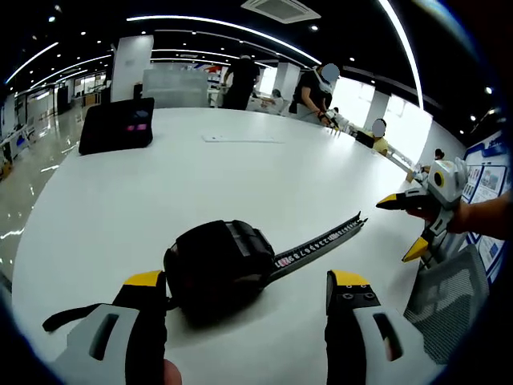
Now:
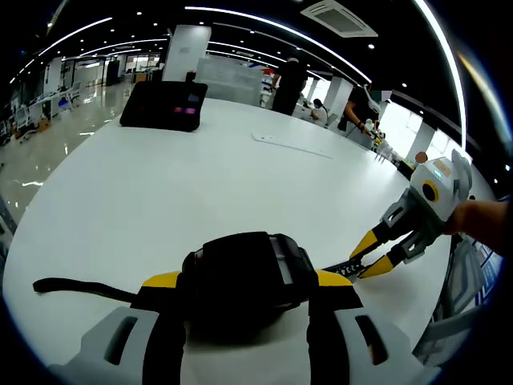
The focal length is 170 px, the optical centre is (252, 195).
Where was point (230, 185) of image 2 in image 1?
[192, 191]
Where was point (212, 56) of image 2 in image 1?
[156, 64]
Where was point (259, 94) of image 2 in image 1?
[207, 93]
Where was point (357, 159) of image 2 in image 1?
[313, 139]
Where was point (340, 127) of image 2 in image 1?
[291, 110]
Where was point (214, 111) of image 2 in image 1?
[165, 121]
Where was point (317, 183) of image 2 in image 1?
[275, 170]
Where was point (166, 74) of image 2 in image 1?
[114, 90]
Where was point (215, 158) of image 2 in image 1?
[173, 168]
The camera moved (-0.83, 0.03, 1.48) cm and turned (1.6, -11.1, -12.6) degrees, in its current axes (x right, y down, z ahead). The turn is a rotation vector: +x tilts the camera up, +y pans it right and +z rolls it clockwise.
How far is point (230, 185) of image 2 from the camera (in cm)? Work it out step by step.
Same point in image 1: (192, 191)
Lens distortion: small
With the camera's turn undone = (192, 191) rotated by (-1.6, 11.1, 12.6) degrees = (229, 187)
Disparity in y = 187 − 185 = 2 px, too small to triangulate
Depth by eye ≈ 27.4 cm
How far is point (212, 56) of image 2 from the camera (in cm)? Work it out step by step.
Same point in image 1: (156, 64)
Lens distortion: too large to triangulate
Depth by eye ≈ 476.1 cm
